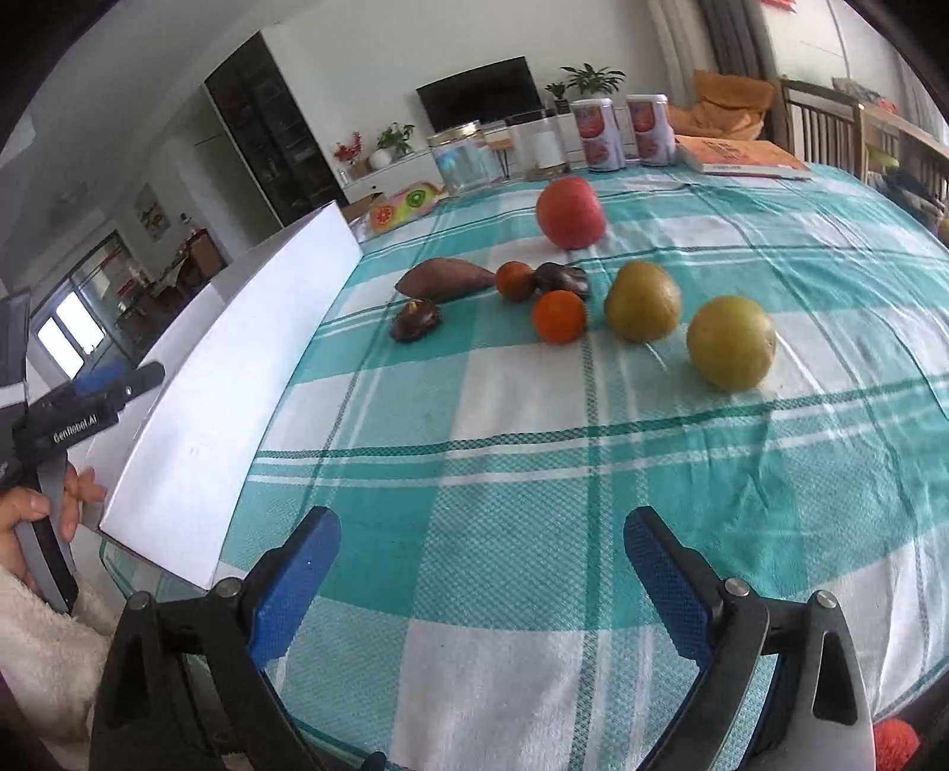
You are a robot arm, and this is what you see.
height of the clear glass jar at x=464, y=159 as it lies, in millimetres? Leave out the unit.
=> 118
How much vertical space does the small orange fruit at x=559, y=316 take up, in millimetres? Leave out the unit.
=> 26
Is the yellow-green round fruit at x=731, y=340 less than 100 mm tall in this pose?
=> yes
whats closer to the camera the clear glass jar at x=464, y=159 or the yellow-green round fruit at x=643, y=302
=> yellow-green round fruit
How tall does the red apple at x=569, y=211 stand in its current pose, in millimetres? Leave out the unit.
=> 64
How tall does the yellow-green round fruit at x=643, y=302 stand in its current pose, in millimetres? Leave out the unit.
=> 42
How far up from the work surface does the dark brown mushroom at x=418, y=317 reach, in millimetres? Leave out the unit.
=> 23
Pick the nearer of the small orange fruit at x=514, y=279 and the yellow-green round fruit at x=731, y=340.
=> yellow-green round fruit
